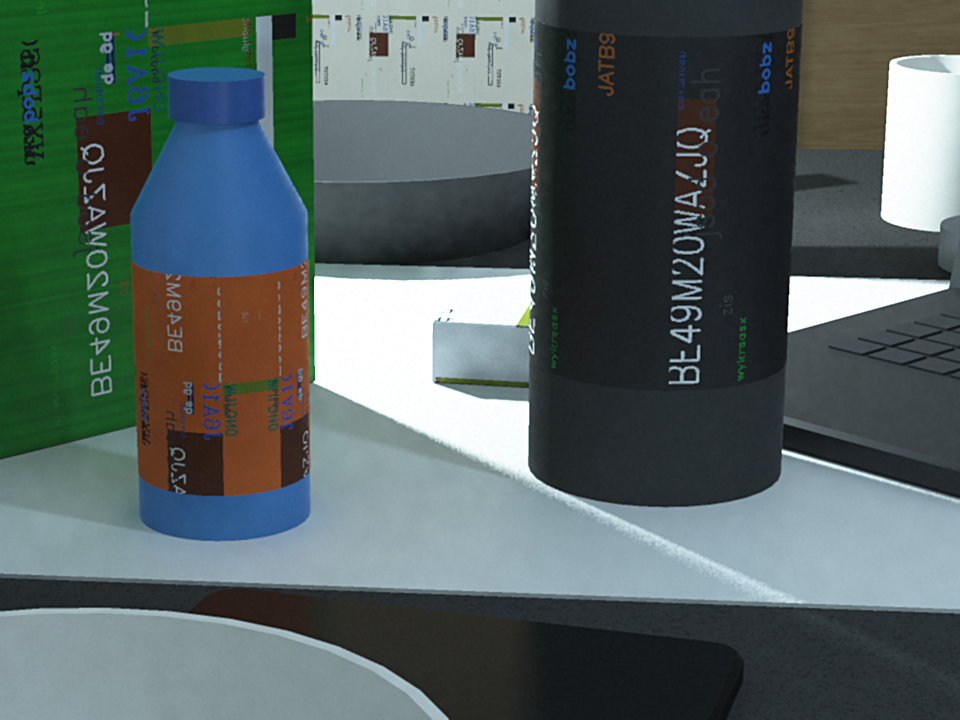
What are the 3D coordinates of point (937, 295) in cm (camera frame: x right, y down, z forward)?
(19.8, -2.8, 100.0)

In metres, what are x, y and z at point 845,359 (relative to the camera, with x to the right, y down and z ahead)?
(0.142, 0.000, 0.899)

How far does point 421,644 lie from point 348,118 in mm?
696

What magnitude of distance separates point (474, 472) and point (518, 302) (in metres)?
0.145

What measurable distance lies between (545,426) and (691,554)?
83 millimetres

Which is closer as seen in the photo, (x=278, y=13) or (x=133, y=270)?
(x=133, y=270)

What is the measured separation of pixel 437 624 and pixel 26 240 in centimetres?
23.7

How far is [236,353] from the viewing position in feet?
2.340

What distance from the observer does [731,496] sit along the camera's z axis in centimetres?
77.0

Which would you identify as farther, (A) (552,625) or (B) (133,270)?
(B) (133,270)

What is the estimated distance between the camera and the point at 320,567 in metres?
0.707

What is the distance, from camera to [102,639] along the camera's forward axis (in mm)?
498

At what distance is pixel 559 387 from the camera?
2.529 feet

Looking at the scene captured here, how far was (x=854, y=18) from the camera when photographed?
3.207 m

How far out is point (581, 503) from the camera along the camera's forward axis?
0.767 m

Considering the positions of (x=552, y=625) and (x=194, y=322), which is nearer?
(x=552, y=625)

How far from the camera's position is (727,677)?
61.1 centimetres

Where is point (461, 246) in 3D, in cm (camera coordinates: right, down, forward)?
(-0.9, -5.5, 111.4)

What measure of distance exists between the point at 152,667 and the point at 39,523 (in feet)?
0.841

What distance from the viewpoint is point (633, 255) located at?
2.438 feet

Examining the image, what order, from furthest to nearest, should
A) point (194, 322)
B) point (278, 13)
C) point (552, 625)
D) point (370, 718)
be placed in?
point (278, 13), point (194, 322), point (552, 625), point (370, 718)

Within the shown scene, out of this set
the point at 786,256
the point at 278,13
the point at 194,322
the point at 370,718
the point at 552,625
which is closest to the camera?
the point at 370,718

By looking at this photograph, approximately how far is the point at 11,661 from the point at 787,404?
0.406m
